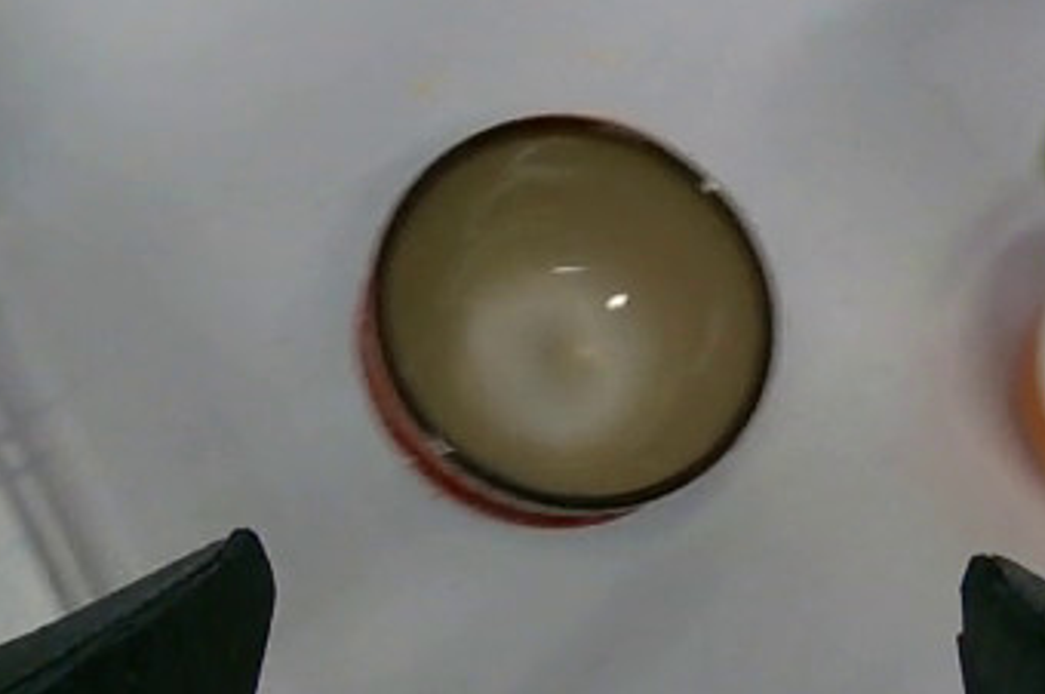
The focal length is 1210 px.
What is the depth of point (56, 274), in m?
0.395
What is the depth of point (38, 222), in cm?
39.7
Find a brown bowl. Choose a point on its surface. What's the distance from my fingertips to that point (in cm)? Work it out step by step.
Where the fingertips would meet: pixel (611, 578), depth: about 14.9 cm
Brown bowl: pixel (563, 333), depth: about 38.0 cm
Ahead = object depth - fingertip depth = 38.0 - 14.9 = 23.1 cm
Right of the fingertips: about -2.4 cm
Down from the fingertips: about -5.0 cm
Straight-line distance = sqrt(ahead^2 + right^2 + down^2) = sqrt(23.1^2 + (-2.4)^2 + (-5.0)^2) = 23.8 cm
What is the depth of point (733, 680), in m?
0.427
